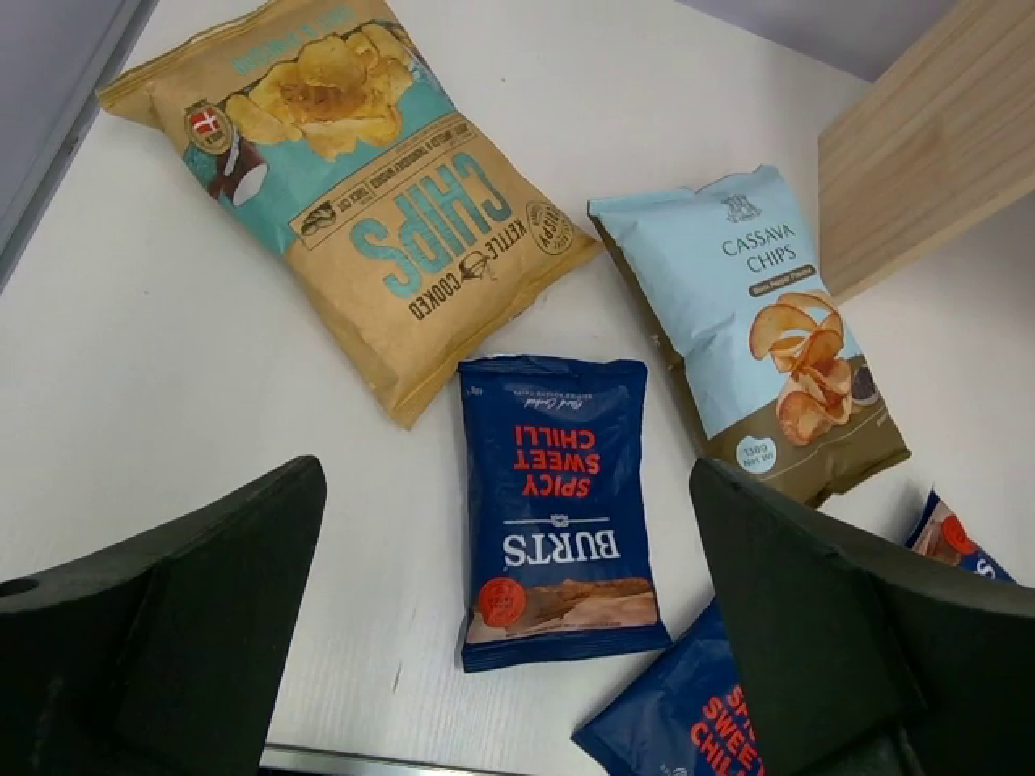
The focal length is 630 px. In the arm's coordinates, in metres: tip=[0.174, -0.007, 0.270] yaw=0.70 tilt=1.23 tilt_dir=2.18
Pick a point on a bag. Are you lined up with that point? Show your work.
Bag: at (308, 112)
Spot straight below the gripper: (396, 567)
Gap right in the image ~ -0.085 m
Gap up in the image ~ 0.264 m
Image right, in the arm's axes = (cos(yaw), sin(yaw)) = (cos(0.70), sin(0.70)) = (0.765, 0.644)
Image up, in the arm's axes = (-sin(yaw), cos(yaw)) = (-0.644, 0.765)
Move = gap right * image right + gap up * image up = -0.085 * (0.765, 0.644) + 0.264 * (-0.644, 0.765) = (-0.235, 0.147) m
Goal = tip + move = (0.174, -0.007) + (-0.235, 0.147) = (-0.061, 0.140) m
Length of the move = sqrt((-0.235)**2 + 0.147**2) = 0.277 m
Lined up (within 0.02 m)? 0.277 >= 0.02, so no
